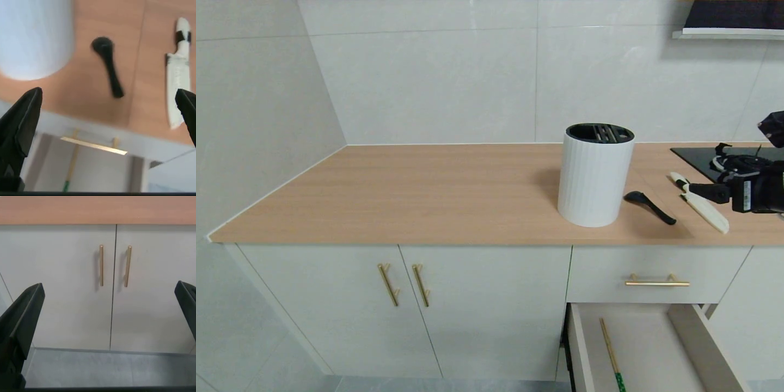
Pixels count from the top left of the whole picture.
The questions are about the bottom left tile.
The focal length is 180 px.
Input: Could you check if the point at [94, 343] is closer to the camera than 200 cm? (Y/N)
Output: Y.
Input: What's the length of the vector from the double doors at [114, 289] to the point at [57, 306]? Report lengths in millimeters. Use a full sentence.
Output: From the double doors at [114, 289] to the point at [57, 306] it is 242 mm.
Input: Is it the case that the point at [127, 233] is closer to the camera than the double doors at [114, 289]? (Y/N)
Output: Y.
